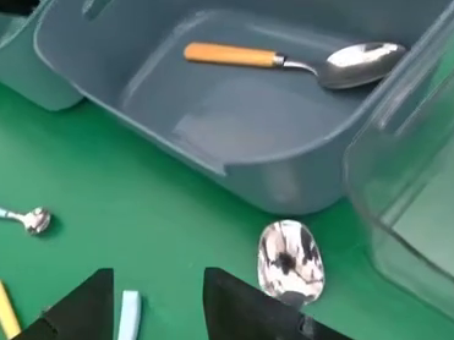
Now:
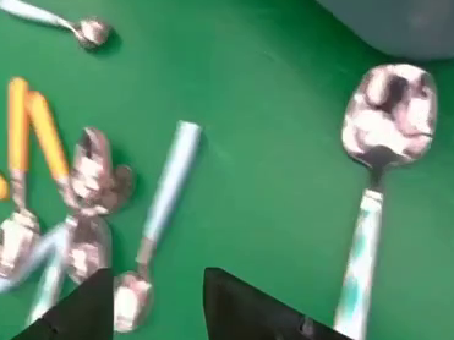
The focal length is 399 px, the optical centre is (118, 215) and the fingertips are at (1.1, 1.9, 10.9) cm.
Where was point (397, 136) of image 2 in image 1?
[300, 281]
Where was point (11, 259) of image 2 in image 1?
out of view
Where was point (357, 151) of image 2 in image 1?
[275, 295]
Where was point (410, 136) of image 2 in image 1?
[310, 282]
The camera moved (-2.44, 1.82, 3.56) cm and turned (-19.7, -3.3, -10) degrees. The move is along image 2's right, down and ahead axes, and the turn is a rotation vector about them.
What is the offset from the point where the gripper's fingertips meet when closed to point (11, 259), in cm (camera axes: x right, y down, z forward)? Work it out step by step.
Match in image 1: out of view, so can't triangulate
Depth ≈ 32.5 cm
Right of the camera = (x - centre x) · depth / focal length = (11 - 118) · 32.5 / 399 = -8.7 cm
Down from the camera = (y - centre y) · depth / focal length = (259 - 215) · 32.5 / 399 = 3.6 cm
Offset = (right, down, depth) - fingertips = (-8.7, 3.6, 32.5) - (1.1, 1.9, 10.9) = (-9.8, 1.7, 21.6) cm
Between the fingers? no
